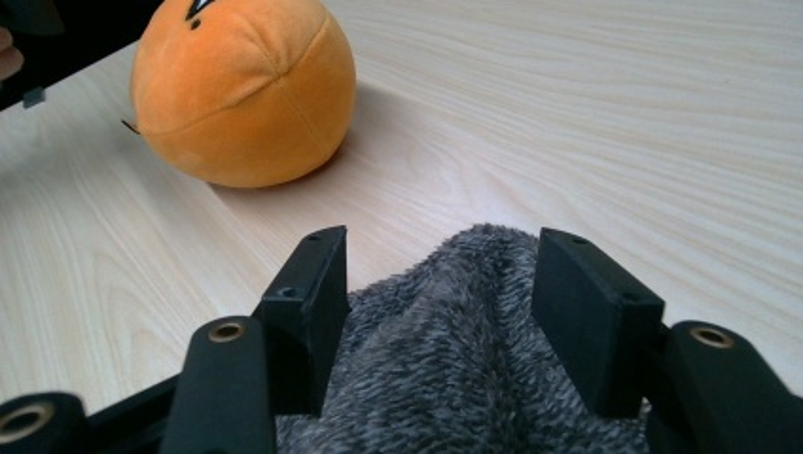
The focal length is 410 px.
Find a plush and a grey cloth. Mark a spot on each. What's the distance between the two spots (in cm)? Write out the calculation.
Plush: at (243, 74), depth ~ 18.8 cm
Grey cloth: at (413, 343), depth ~ 10.2 cm
Offset across the image ~ 12.4 cm
Depth offset = 18.8 - 10.2 = 8.6 cm
Total distance = sqrt(offset across the image**2 + depth offset**2) = sqrt(12.4**2 + 8.6**2) = 15.1 cm
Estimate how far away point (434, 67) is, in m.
0.312
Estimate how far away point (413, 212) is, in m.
0.219
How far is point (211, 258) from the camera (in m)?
0.232
